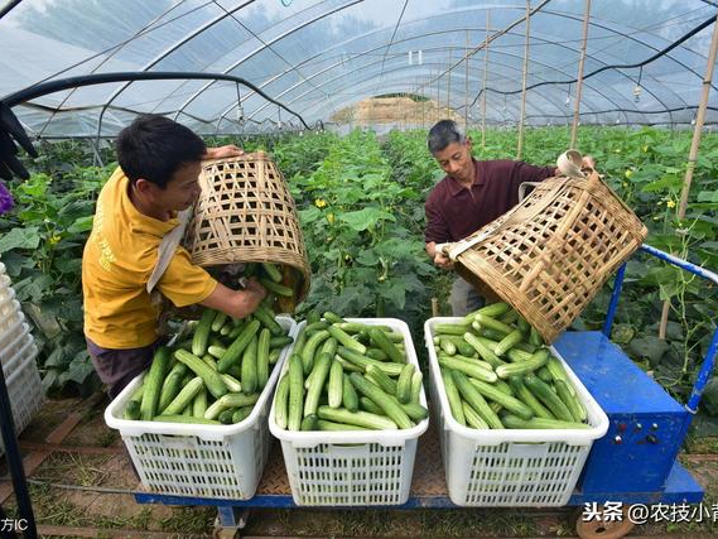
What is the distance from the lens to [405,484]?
2314 millimetres

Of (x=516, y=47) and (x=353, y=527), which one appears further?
(x=516, y=47)

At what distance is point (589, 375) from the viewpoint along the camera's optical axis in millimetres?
2621

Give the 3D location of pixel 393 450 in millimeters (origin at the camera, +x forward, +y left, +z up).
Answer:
(2156, -165, -870)

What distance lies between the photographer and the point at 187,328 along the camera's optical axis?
2.96m

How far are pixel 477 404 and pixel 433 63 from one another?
24046 mm

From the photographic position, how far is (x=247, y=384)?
2.38 meters

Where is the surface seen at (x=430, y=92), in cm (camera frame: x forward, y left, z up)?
(3224, -521, 1276)

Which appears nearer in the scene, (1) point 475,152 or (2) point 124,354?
(2) point 124,354

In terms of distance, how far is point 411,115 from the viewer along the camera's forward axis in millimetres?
43681

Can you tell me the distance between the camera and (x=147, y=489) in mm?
2510

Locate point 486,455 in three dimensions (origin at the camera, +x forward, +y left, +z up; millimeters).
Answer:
(2162, -619, -899)

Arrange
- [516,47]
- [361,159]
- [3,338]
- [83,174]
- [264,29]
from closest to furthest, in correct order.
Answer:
[3,338], [83,174], [361,159], [264,29], [516,47]

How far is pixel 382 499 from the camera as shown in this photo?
92.5 inches

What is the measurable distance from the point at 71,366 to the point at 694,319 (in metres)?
5.40

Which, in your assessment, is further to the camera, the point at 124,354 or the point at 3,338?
the point at 3,338

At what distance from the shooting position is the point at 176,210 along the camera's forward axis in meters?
2.17

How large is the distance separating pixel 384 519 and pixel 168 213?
224 cm

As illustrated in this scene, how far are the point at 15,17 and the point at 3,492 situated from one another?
675 cm

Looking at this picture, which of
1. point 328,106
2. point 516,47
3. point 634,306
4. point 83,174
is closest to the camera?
point 634,306

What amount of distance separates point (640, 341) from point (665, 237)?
1.01 m

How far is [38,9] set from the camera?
267 inches

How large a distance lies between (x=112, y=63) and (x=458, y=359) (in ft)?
32.6
